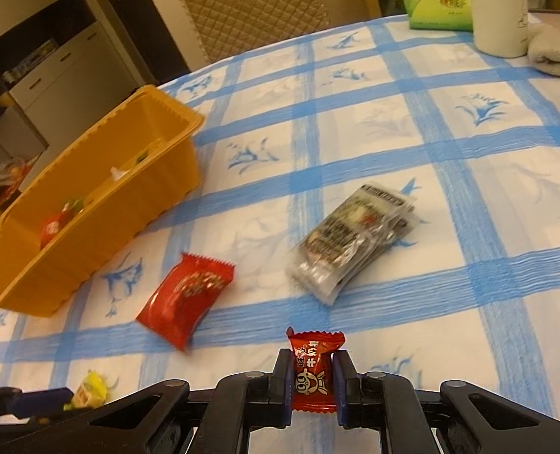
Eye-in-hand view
Find out if the surface at (x=317, y=450) is farther than 30 cm from the camera
Answer in JSON. -> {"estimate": false}
Find out if the surface at (x=284, y=194) is farther than 60 cm from the camera
Answer in JSON. -> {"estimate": false}
Find out if the surface at (x=458, y=324) is farther than 13 cm from the camera
Answer in JSON. -> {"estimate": true}
Find out if the surface at (x=559, y=212) is farther than 9 cm from the camera
Answer in JSON. -> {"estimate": true}
Find out if the surface at (x=51, y=122) is farther than 120 cm from the camera
Answer in JSON. -> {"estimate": true}
